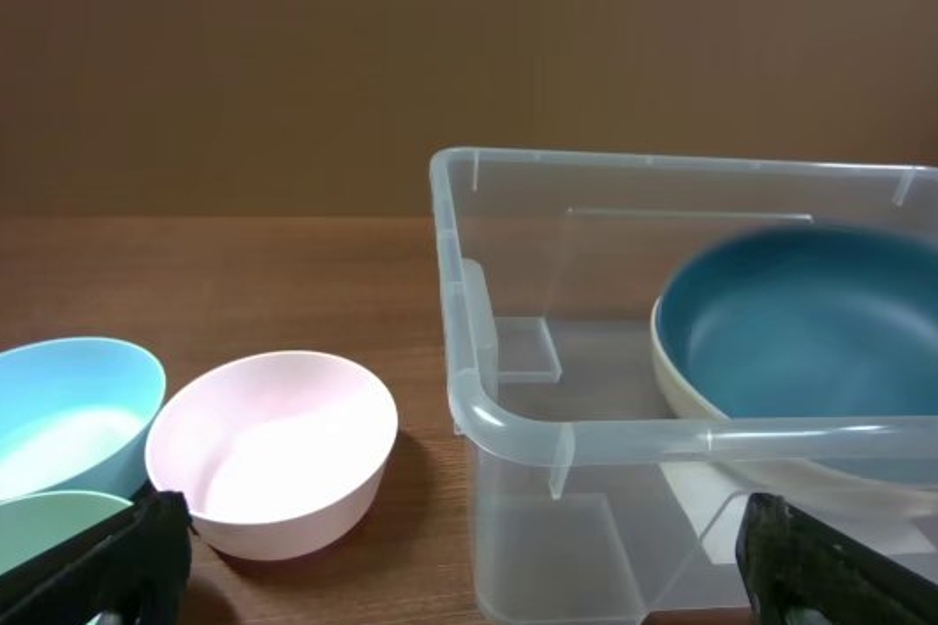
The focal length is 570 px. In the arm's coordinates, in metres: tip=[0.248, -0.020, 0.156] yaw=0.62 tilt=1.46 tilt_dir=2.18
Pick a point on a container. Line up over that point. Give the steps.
Container: pixel (609, 499)
Going straight down, the gripper lands: below the image
Offset right in the image ≈ 0.053 m
Offset up in the image ≈ 0.065 m
Image right, in the arm's axes = (cos(yaw), sin(yaw)) = (cos(0.62), sin(0.62)) = (0.814, 0.581)
Image up, in the arm's axes = (-sin(yaw), cos(yaw)) = (-0.581, 0.814)
Move = offset right × image right + offset up × image up = 0.053 × (0.814, 0.581) + 0.065 × (-0.581, 0.814) = (0.005, 0.084) m
Target = tip + move = (0.248, -0.020) + (0.005, 0.084) = (0.253, 0.064) m
Distance to move = √(0.005² + 0.084²) = 0.084 m
Lined up before moving (within 0.02 m)? 0.084 ≥ 0.02, so no
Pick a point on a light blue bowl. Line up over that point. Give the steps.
Light blue bowl: pixel (30, 423)
Going straight down, the gripper lands: below the image
Offset right in the image ≈ -0.242 m
Offset up in the image ≈ 0.181 m
Image right, in the arm's axes = (cos(yaw), sin(yaw)) = (cos(0.62), sin(0.62)) = (0.814, 0.581)
Image up, in the arm's axes = (-sin(yaw), cos(yaw)) = (-0.581, 0.814)
Move = offset right × image right + offset up × image up = -0.242 × (0.814, 0.581) + 0.181 × (-0.581, 0.814) = (-0.302, 0.007) m
Target = tip + move = (0.248, -0.020) + (-0.302, 0.007) = (-0.054, -0.013) m
Distance to move = √((-0.302)² + 0.007²) = 0.302 m
Lined up before moving (within 0.02 m)? 0.302 ≥ 0.02, so no
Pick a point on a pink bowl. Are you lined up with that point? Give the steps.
Pink bowl: pixel (273, 433)
Going straight down, the gripper lands: below the image
Offset right in the image ≈ -0.101 m
Offset up in the image ≈ 0.180 m
Image right, in the arm's axes = (cos(yaw), sin(yaw)) = (cos(0.62), sin(0.62)) = (0.814, 0.581)
Image up, in the arm's axes = (-sin(yaw), cos(yaw)) = (-0.581, 0.814)
Move = offset right × image right + offset up × image up = -0.101 × (0.814, 0.581) + 0.180 × (-0.581, 0.814) = (-0.187, 0.088) m
Target = tip + move = (0.248, -0.020) + (-0.187, 0.088) = (0.061, 0.068) m
Distance to move = √((-0.187)² + 0.088²) = 0.207 m
Lined up (within 0.02 m)? 0.207 ≥ 0.02, so no
